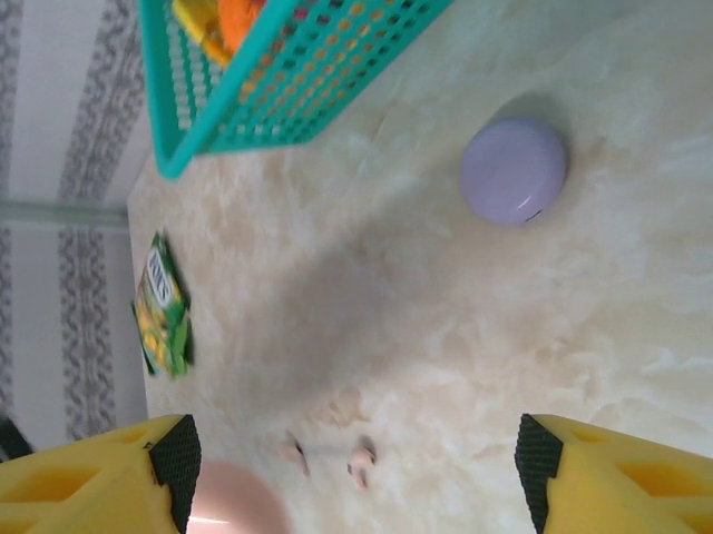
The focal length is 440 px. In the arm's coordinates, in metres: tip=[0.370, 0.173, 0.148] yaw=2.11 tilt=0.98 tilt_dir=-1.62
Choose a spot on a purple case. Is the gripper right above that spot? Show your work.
Purple case: at (514, 171)
Going straight down, the gripper lands at: (613, 362)
Error right in the picture ≈ -0.030 m
Error up in the picture ≈ 0.080 m
Picture right, in the arm's axes = (cos(yaw), sin(yaw)) = (cos(2.11), sin(2.11)) = (-0.513, 0.858)
Picture up, in the arm's axes = (-sin(yaw), cos(yaw)) = (-0.858, -0.513)
Move = error right · picture right + error up · picture up = -0.030 · (-0.513, 0.858) + 0.080 · (-0.858, -0.513) = (-0.053, -0.067) m
New position = tip + move = (0.370, 0.173) + (-0.053, -0.067) = (0.317, 0.106) m
Length of the move = √((-0.053)² + (-0.067)²) = 0.085 m
Lined up (within 0.02 m)? 0.085 ≥ 0.02, so no
